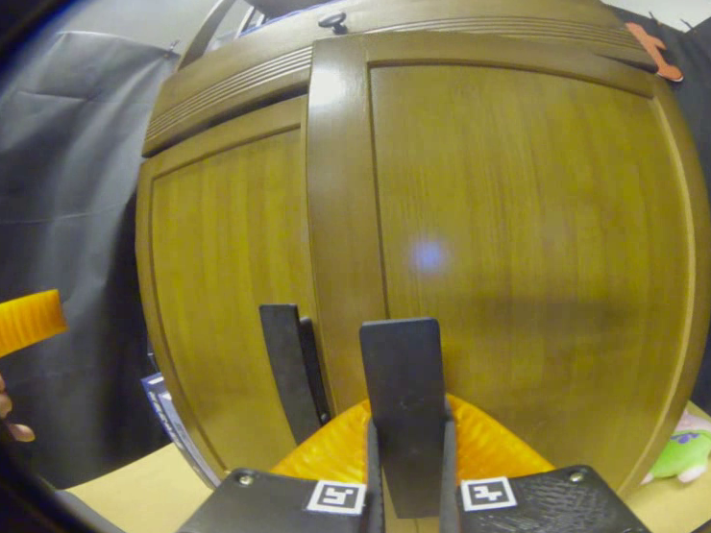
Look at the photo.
### Would you say the spot at pixel <289, 381> lies more than 10 cm from where the camera is?
Yes

### What's the distance from my viewpoint to the spot at pixel <163, 363>? Round it. Use a full sentence.
In this image, the depth of the spot at pixel <163, 363> is roughly 32 cm.

### What is the Euclidean distance between the spot at pixel <409, 130> and the spot at pixel <453, 274>? Round it. Use a full sentence.
In the real scene, the spot at pixel <409, 130> and the spot at pixel <453, 274> are separated by 9 cm, point to point.

### 30 cm — is the spot at pixel <453, 274> closer than that to the camera?
Yes

### Depth estimate for the spot at pixel <597, 71>, please. Round it. Use a full sentence.
Looking through the camera, the spot at pixel <597, 71> is about 12 cm away.

### From this vantage point, how far off is the spot at pixel <407, 311>? Round it. Use a full sentence.
From where the picture was taken, the spot at pixel <407, 311> is about 15 cm away.

